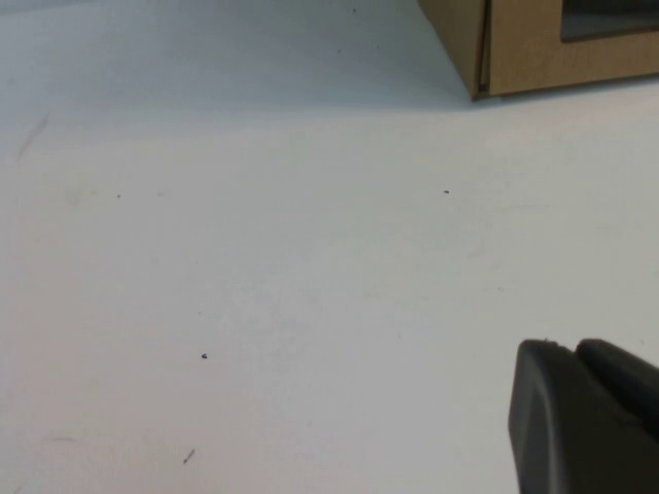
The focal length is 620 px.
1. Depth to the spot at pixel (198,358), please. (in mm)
289 mm.
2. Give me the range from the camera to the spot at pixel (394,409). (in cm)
25.9 cm.
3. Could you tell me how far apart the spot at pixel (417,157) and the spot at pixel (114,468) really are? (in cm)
25.0 cm.
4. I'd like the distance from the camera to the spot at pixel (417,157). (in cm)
39.5 cm.
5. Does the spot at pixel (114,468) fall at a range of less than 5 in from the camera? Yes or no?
No.
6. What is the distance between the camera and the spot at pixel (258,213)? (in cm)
36.8 cm.
